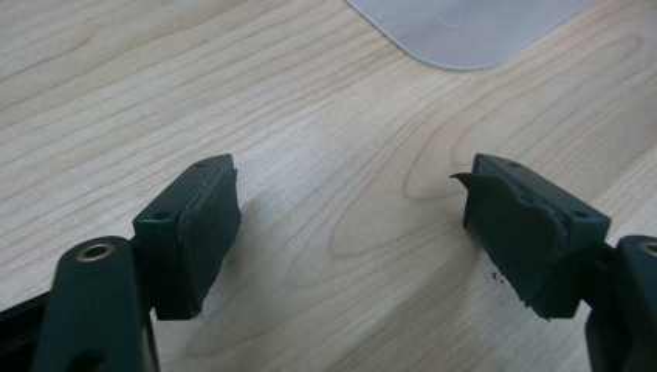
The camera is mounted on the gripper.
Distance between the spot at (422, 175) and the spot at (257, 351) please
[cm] Just about 7.4 centimetres.
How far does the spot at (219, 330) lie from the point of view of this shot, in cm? Around 9.4 centimetres.
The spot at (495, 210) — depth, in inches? The depth is 3.3 inches.
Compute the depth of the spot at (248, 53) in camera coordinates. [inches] Close to 5.4 inches.
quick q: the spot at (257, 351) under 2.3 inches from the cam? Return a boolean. false
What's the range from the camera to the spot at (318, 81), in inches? The depth is 5.1 inches.
